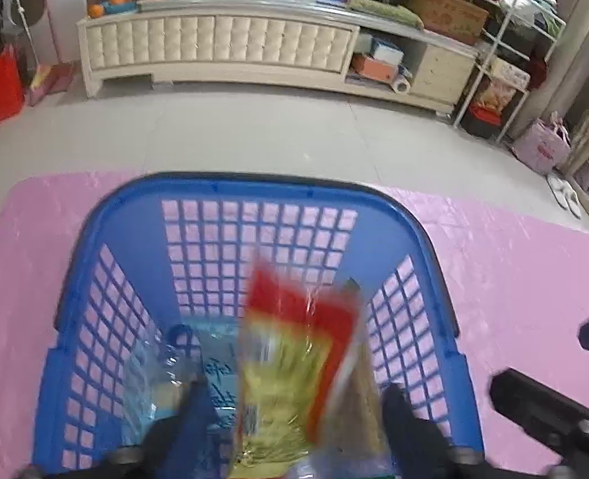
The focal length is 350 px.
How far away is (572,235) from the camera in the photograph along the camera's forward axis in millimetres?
360

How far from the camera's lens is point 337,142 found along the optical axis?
1034 millimetres

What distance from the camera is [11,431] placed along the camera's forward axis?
14.6cm

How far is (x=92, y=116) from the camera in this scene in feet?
3.242

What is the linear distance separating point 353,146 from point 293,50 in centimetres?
43.7

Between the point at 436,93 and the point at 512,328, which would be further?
the point at 436,93

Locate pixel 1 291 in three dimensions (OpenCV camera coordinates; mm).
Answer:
(-245, 30, 209)

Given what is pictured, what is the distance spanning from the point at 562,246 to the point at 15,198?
2.051ft

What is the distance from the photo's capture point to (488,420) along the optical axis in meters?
0.188

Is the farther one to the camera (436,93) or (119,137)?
(436,93)

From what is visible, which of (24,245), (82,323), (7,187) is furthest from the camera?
(7,187)

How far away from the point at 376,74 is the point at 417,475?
136.6cm

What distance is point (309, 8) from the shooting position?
38.12 inches

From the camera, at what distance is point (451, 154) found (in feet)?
3.765

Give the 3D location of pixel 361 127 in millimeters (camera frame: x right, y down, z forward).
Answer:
(226, -388, 1123)

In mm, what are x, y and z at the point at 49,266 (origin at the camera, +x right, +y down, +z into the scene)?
(-201, 13, 230)

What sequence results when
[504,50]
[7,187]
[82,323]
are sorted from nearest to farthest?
[82,323] → [7,187] → [504,50]

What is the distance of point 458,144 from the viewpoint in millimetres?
1218

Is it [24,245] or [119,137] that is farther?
[119,137]

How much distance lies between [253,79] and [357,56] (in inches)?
15.80

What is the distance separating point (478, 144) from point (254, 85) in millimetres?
934

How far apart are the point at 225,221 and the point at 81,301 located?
78 millimetres

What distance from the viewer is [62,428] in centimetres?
8.4
